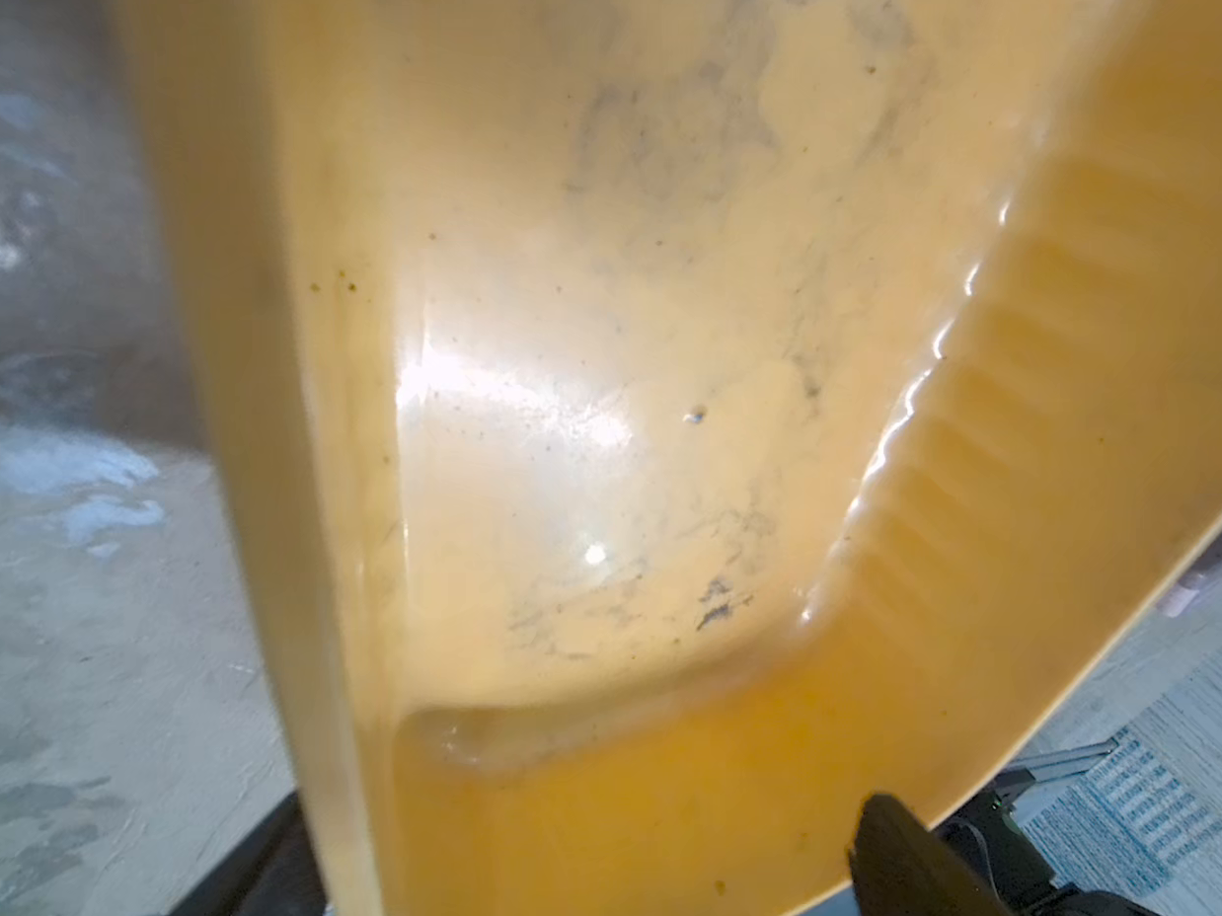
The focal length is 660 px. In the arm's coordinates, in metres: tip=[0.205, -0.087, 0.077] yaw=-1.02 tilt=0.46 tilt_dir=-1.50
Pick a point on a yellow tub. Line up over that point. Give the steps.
Yellow tub: pixel (785, 262)
Spot straight below the gripper: (489, 531)
Error right in the picture: about 0.065 m
Error up in the picture: about 0.046 m
Picture right, in the arm's axes = (cos(yaw), sin(yaw)) = (cos(-1.02), sin(-1.02)) = (0.523, -0.852)
Picture up, in the arm's axes = (-sin(yaw), cos(yaw)) = (0.852, 0.523)
Move = error right * picture right + error up * picture up = 0.065 * (0.523, -0.852) + 0.046 * (0.852, 0.523) = (0.073, -0.031) m
Target = tip + move = (0.205, -0.087) + (0.073, -0.031) = (0.278, -0.118) m
Distance to move = sqrt(0.073^2 + (-0.031)^2) = 0.079 m
Lined up before the move (within 0.02 m)? 0.079 >= 0.02, so no
